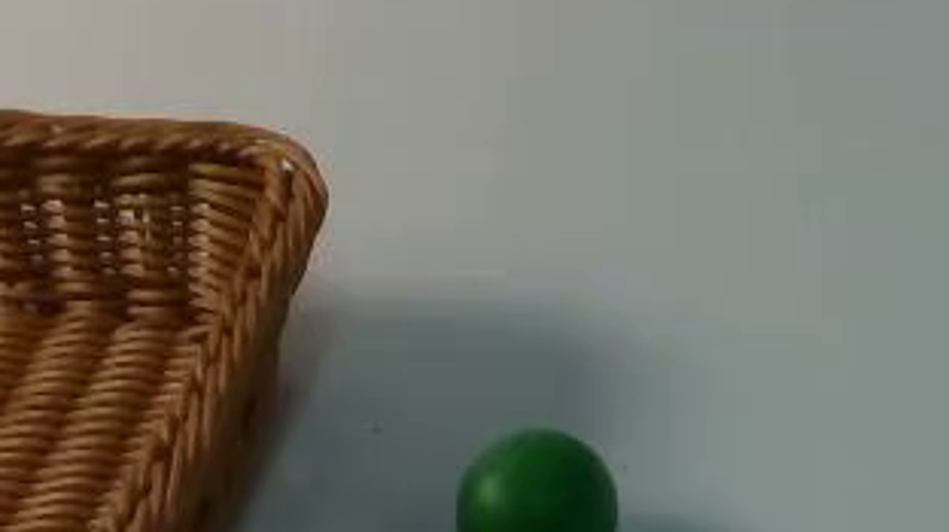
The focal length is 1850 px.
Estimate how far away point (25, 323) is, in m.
0.581
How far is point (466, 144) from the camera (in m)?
0.652
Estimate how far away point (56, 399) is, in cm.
55.7
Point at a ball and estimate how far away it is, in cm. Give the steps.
Position in the image: (539, 512)
Endpoints: (454, 516), (618, 516)
Apparent span = 618 − 454 = 164 px
True span ≈ 4.4 cm
Depth = focal length × true span / apparent span = 1850 × 4.4 / 164 = 49.6 cm
